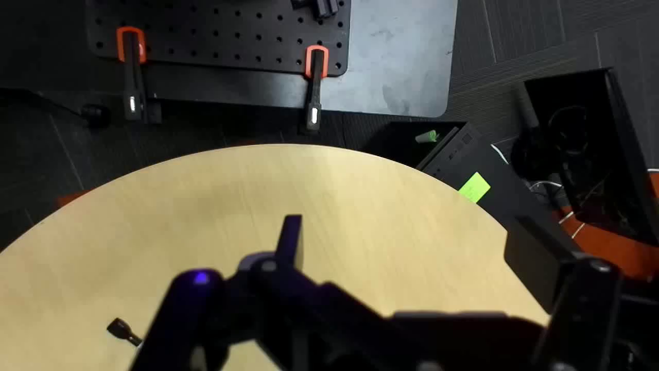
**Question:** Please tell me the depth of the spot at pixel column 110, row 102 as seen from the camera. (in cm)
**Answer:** Around 115.7 cm.

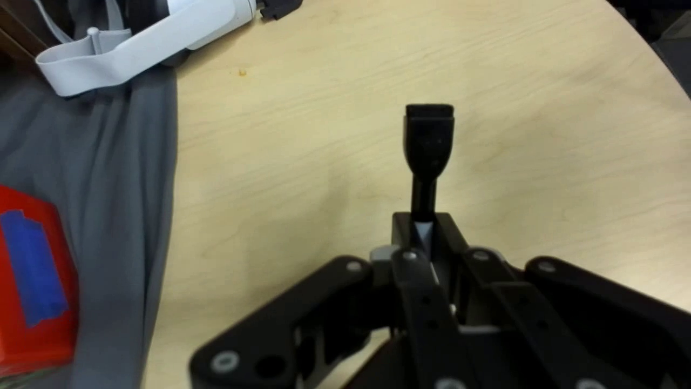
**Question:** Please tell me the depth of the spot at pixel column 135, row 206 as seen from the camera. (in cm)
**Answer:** Around 32.3 cm.

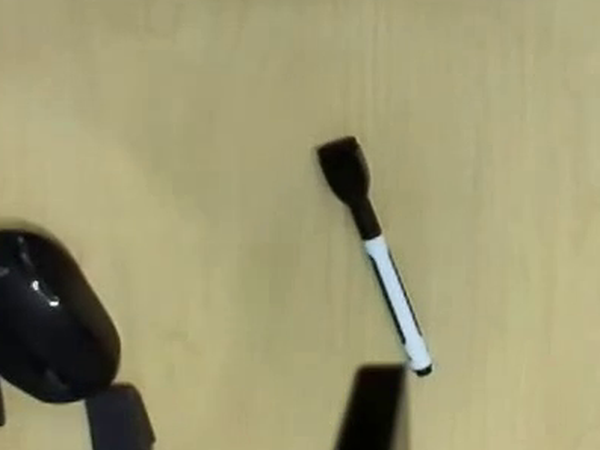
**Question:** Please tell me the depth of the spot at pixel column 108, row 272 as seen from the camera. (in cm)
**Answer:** Around 56.4 cm.

